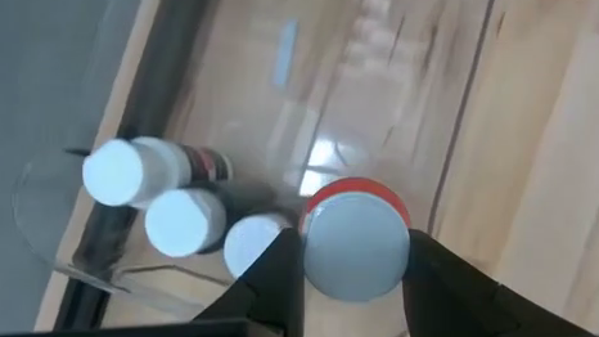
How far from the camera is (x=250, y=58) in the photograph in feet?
0.894

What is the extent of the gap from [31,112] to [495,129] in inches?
52.47

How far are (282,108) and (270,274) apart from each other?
19.9cm

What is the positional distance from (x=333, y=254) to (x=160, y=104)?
0.217 metres

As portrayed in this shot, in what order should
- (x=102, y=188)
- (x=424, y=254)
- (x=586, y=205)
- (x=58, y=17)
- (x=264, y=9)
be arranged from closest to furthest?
(x=424, y=254), (x=102, y=188), (x=586, y=205), (x=264, y=9), (x=58, y=17)

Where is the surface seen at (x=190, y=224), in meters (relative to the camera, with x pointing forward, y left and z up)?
(0.164, 0.042, -0.022)

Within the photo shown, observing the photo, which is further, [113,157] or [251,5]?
[251,5]

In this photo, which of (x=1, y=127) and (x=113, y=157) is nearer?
(x=113, y=157)

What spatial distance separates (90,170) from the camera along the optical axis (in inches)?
6.83

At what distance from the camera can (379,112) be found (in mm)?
255

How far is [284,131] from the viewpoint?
0.266 meters

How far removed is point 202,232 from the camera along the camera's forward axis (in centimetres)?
16.2

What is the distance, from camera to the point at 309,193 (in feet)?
0.856

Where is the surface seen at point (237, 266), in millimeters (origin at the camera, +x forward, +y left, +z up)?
(160, 23, -37)

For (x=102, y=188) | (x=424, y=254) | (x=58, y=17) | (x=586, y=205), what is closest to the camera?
(x=424, y=254)

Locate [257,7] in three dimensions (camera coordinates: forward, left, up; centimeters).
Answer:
(27.3, 2.6, 10.4)

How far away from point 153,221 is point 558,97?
0.751 ft

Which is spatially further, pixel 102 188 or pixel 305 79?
pixel 305 79

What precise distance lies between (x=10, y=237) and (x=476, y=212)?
136.3 cm

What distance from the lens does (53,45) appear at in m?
1.234

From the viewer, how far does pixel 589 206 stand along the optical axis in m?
0.228

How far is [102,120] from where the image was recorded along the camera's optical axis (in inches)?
11.21

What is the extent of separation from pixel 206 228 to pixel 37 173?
20.2 centimetres
